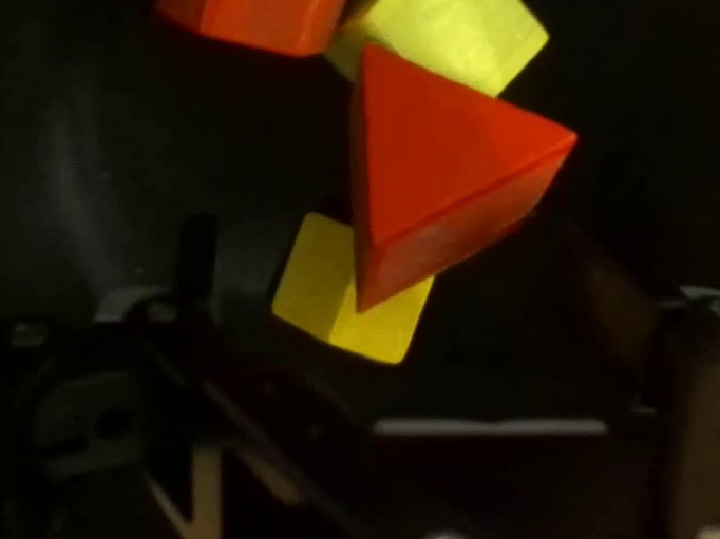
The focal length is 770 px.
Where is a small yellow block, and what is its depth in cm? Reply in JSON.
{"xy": [316, 292], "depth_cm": 18.6}
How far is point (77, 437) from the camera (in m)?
0.113
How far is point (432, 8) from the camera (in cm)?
15.7
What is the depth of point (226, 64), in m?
0.185
